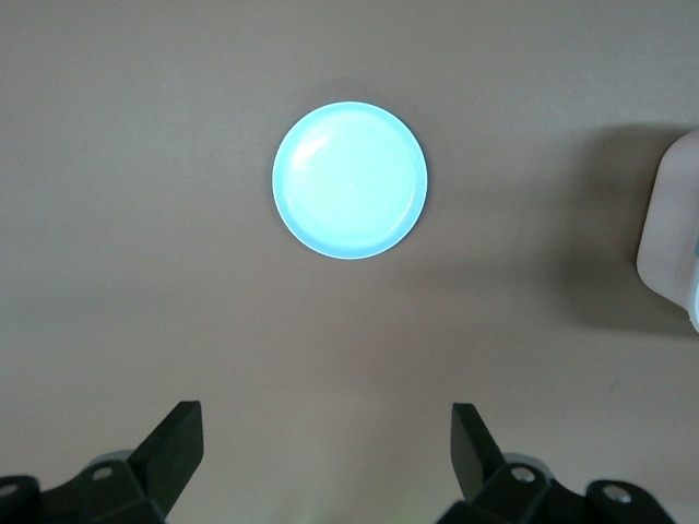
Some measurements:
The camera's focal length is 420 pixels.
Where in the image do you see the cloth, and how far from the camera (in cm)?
No cloth visible.
Please report the distance between the fingertips and the blue plate. Round it.
39 cm.
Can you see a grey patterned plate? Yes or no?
No.
